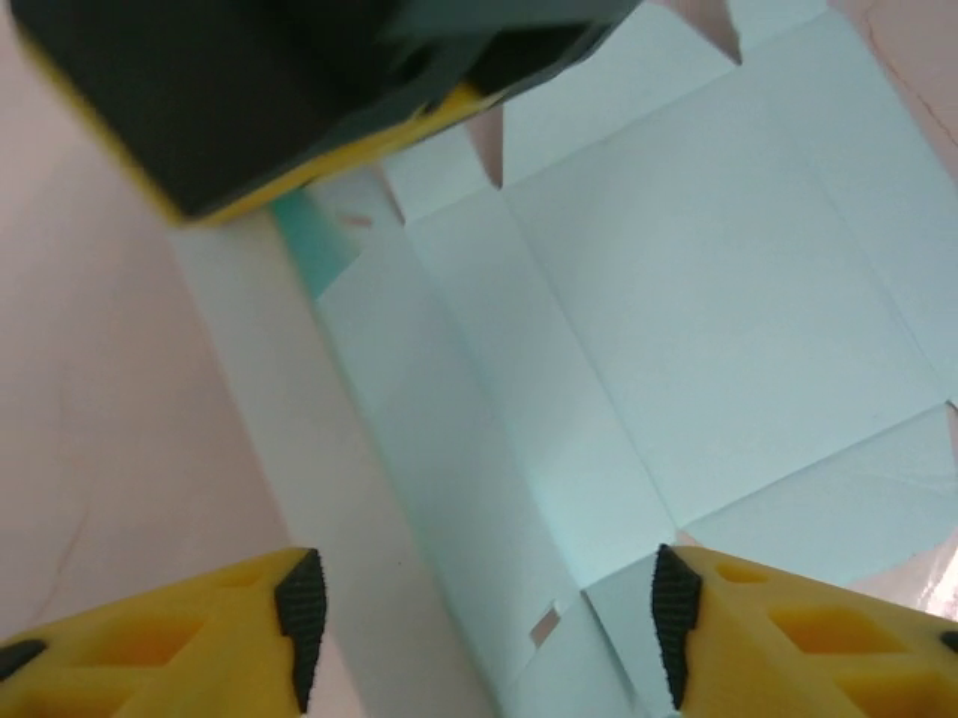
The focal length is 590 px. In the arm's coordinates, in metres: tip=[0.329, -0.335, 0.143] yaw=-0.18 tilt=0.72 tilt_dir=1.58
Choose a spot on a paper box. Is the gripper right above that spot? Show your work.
Paper box: pixel (674, 329)
Spot straight below the gripper: (546, 542)
Offset right in the image: about 0.050 m
Offset up in the image: about 0.075 m
Image right, in the arm's axes = (cos(yaw), sin(yaw)) = (cos(-0.18), sin(-0.18)) = (0.984, -0.179)
Image up, in the arm's axes = (-sin(yaw), cos(yaw)) = (0.179, 0.984)
Move = offset right * image right + offset up * image up = 0.050 * (0.984, -0.179) + 0.075 * (0.179, 0.984) = (0.063, 0.065) m
New position = tip + move = (0.329, -0.335) + (0.063, 0.065) = (0.392, -0.270) m
Length of the move = sqrt(0.063^2 + 0.065^2) = 0.091 m
Lined up (within 0.02 m)? 0.091 >= 0.02, so no
